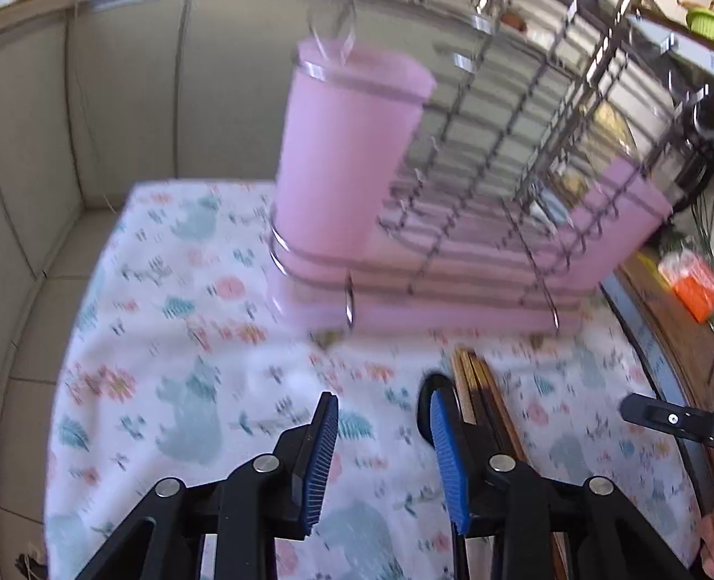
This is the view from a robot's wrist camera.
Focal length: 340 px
depth at the pink utensil cup at pixel column 344, row 154:
13 cm
depth at the floral cloth at pixel column 191, row 390:
17 cm
depth at the spot at pixel column 200, row 190:
28 cm
depth at the spot at pixel column 470, row 575:
13 cm
